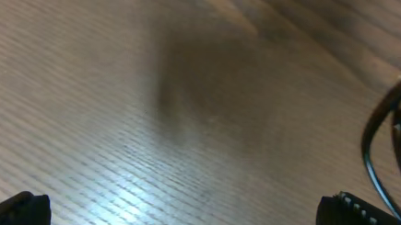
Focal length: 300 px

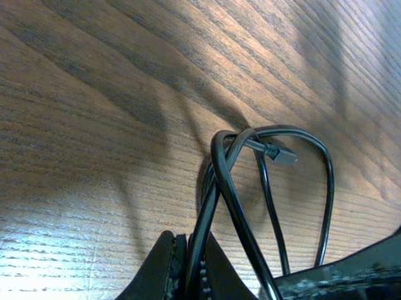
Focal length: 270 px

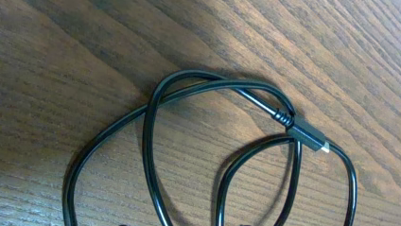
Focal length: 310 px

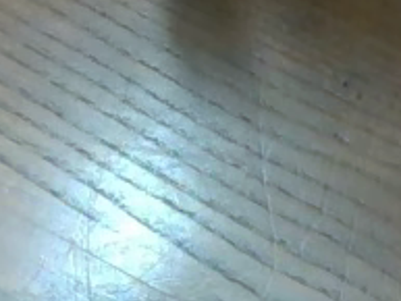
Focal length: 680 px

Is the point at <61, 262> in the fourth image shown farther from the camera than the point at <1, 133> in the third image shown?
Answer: Yes
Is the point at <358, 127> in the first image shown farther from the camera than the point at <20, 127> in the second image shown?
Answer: Yes
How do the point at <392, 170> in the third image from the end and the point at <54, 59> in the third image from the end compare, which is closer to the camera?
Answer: The point at <54, 59> in the third image from the end
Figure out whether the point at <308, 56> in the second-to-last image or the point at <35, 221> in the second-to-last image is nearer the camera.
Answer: The point at <35, 221> in the second-to-last image
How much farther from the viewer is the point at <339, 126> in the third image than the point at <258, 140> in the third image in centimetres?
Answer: 3.5 cm
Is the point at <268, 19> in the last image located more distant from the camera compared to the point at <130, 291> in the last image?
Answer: No
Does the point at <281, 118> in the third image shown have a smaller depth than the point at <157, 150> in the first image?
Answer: Yes
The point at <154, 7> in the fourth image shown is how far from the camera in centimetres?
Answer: 18.2 cm
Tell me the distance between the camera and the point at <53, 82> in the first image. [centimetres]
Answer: 19.5 cm
